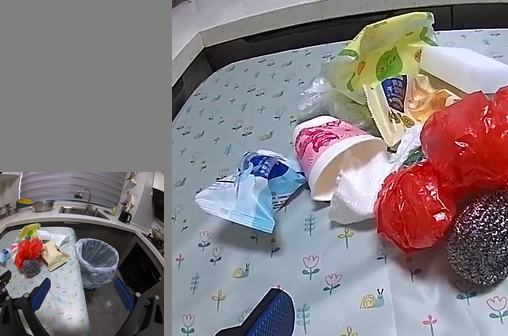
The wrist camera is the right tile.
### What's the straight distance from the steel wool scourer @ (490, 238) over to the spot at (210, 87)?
Somewhere around 57.8 centimetres.

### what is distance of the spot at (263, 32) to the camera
The camera is 66.9 centimetres from the spot at (263, 32).

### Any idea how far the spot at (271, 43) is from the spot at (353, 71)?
Roughly 37.0 centimetres in a straight line.

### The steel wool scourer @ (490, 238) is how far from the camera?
It's 22.3 centimetres away.

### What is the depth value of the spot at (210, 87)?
It's roughly 64.2 centimetres from the lens.

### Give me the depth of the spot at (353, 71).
Approximately 37.5 centimetres.

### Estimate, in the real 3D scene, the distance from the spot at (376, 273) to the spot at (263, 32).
That's roughly 54.8 centimetres.

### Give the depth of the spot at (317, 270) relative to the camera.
Approximately 30.8 centimetres.

